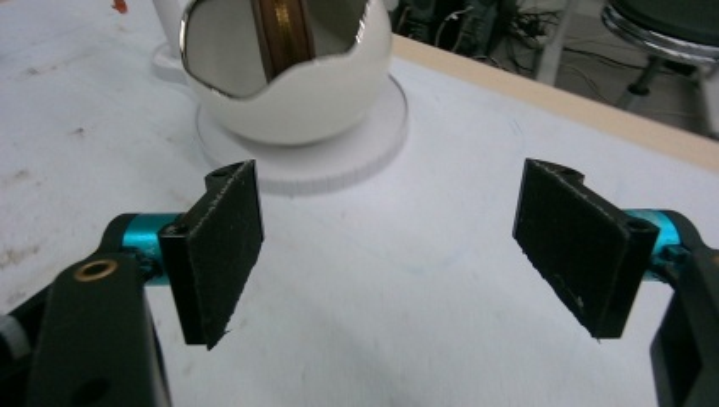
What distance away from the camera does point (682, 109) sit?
4.528 feet

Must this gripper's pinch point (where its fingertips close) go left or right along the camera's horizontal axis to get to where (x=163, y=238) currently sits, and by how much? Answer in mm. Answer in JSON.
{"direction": "left", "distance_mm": 47}

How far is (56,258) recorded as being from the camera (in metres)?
0.214

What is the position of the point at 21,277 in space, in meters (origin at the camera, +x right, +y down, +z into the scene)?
(-0.190, 0.042, 0.207)

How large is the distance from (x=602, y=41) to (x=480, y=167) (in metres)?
1.960

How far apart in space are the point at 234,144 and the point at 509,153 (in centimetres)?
20.1

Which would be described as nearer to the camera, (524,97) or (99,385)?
(99,385)

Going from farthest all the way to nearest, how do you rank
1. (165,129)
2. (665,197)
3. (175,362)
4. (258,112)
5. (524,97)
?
(524,97) → (165,129) → (665,197) → (258,112) → (175,362)

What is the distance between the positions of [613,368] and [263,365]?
16.9 cm

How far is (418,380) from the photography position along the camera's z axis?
0.173 metres

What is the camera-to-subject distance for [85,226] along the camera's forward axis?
0.229 m

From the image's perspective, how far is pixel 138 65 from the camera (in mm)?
353

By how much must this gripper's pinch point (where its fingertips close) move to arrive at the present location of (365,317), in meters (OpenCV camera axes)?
(-0.005, 0.053, 0.080)

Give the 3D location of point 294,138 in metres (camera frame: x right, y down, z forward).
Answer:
(-0.041, -0.041, 0.234)

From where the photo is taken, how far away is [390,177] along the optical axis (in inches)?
10.14

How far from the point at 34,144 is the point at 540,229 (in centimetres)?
34.9

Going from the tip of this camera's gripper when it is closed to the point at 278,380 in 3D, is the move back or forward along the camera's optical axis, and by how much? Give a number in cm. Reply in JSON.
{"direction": "forward", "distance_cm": 6.0}

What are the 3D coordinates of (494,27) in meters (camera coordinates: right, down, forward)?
(0.573, -0.742, 1.553)

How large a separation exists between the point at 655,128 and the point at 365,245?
0.910 feet

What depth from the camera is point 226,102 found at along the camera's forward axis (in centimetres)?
20.7

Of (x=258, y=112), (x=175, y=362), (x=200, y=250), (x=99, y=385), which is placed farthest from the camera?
(x=258, y=112)

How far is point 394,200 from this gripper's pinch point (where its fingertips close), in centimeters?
13.3

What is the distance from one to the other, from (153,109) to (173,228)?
282 millimetres

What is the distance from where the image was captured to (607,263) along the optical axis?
78mm

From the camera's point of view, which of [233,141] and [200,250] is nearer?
[200,250]

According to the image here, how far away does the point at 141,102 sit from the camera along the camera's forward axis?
314 millimetres

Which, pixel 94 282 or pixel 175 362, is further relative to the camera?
pixel 175 362
